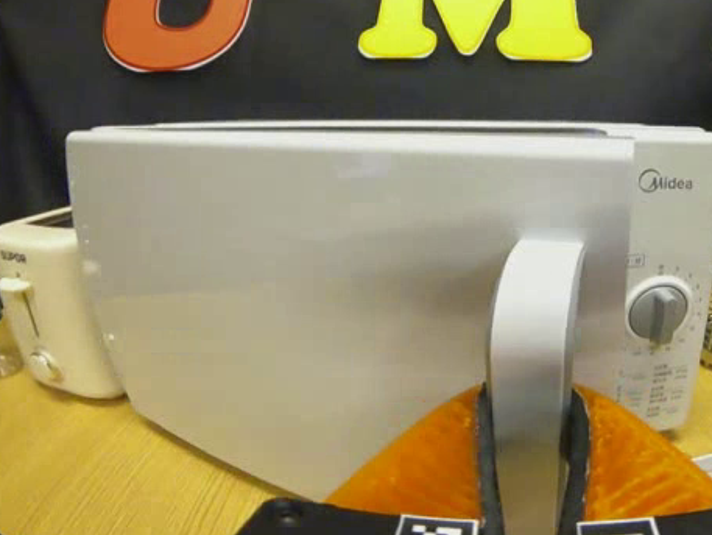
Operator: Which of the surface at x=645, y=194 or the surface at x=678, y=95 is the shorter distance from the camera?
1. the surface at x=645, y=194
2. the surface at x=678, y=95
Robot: 1
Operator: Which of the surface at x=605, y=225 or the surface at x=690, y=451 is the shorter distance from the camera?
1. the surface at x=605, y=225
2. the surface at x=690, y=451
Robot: 1
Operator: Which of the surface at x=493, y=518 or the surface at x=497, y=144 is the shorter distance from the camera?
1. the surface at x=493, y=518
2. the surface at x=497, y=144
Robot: 1
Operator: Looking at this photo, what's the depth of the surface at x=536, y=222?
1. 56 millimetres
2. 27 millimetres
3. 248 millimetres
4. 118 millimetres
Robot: 4
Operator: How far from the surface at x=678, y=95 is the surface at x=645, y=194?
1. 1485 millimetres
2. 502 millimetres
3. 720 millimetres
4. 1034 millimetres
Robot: 2
